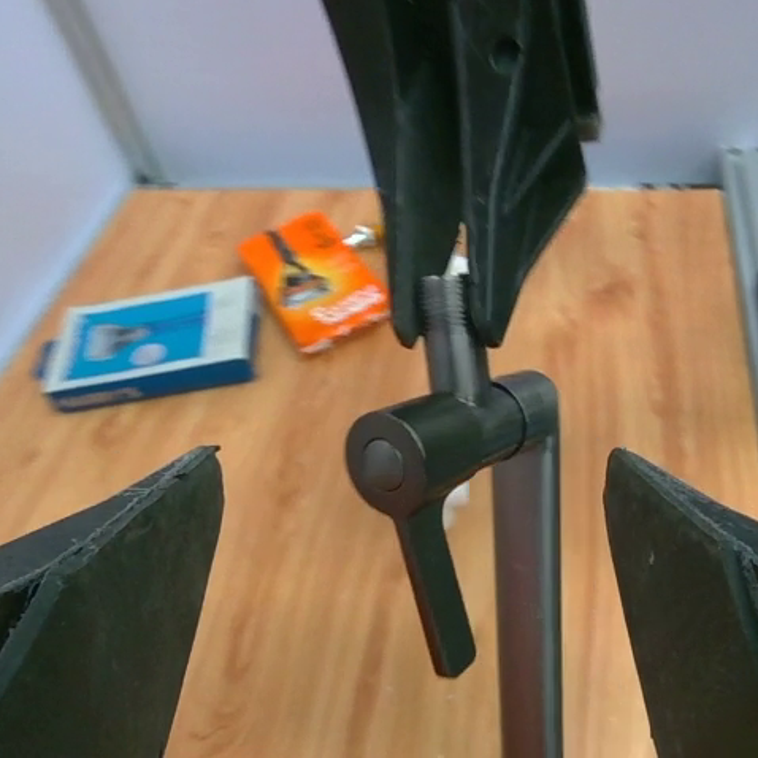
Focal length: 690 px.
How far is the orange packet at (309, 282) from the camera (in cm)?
69.7
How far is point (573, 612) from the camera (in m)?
0.464
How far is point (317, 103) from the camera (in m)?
0.813
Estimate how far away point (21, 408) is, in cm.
64.9
